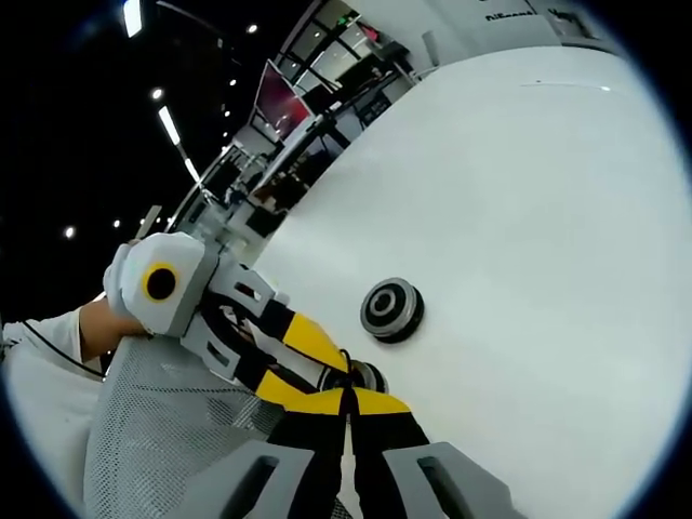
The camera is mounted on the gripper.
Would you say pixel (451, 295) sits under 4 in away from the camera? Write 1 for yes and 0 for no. 0
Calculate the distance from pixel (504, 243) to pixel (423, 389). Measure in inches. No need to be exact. 4
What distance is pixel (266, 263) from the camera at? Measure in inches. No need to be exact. 17
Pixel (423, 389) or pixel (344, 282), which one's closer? pixel (423, 389)
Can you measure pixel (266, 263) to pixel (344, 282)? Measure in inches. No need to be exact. 10
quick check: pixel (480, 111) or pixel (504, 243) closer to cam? pixel (504, 243)
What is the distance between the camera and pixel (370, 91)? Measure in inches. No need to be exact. 55
